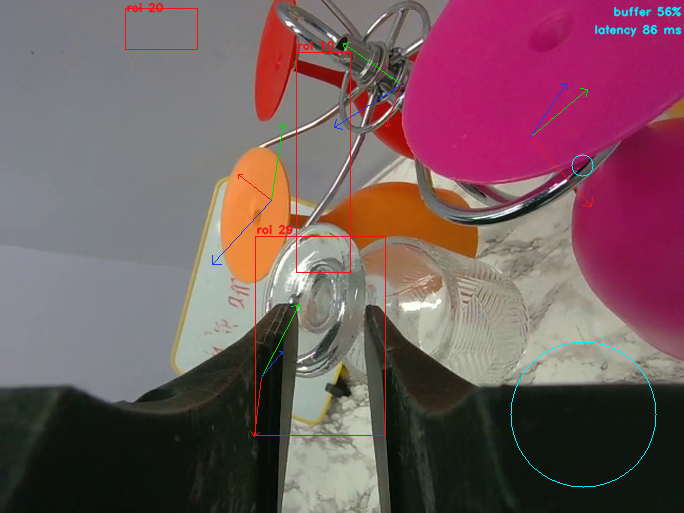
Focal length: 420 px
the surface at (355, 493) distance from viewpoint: 625 mm
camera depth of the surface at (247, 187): 240 mm
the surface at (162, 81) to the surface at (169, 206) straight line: 302 mm
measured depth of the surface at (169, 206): 768 mm
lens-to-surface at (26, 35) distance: 429 mm
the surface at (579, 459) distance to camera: 30 mm
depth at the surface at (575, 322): 406 mm
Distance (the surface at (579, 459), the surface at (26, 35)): 584 mm
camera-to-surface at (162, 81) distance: 510 mm
